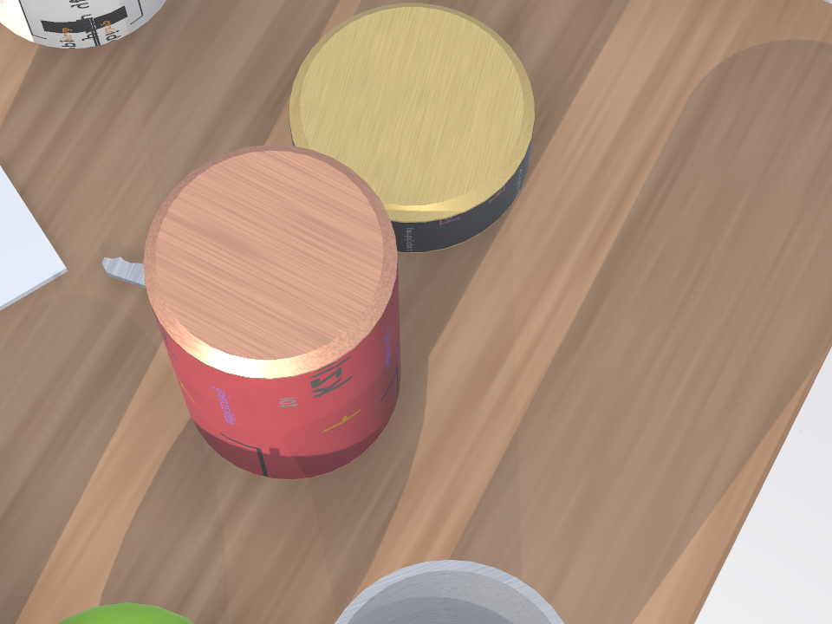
Q: Can you tell how far pixel (405, 9) is from the camera?
A: 65.5 cm.
Q: Of pixel (419, 86) and the can at pixel (279, 308), which lies nearer to the camera?
A: The can at pixel (279, 308).
Q: Judging by depth only, is pixel (254, 218) nearer to the viewer than pixel (383, 134)?
A: Yes.
Q: Depth reading at pixel (750, 425)?
A: 63.6 cm.
